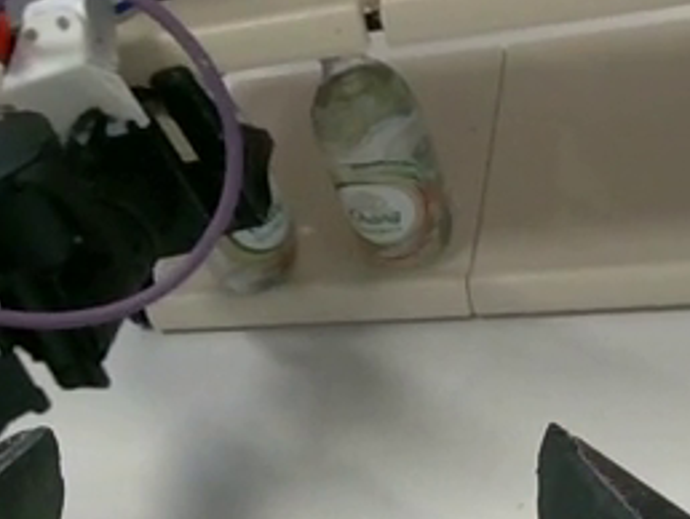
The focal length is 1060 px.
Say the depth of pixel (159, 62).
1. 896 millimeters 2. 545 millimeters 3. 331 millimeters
2

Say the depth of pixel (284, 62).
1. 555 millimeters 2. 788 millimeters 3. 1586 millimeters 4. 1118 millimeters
1

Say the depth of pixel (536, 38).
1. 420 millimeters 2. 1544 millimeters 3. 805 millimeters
3

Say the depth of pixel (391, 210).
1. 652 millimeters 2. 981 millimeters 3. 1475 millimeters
1

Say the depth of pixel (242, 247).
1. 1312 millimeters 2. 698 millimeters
2

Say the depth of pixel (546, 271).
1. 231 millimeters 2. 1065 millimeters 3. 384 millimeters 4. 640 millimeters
4

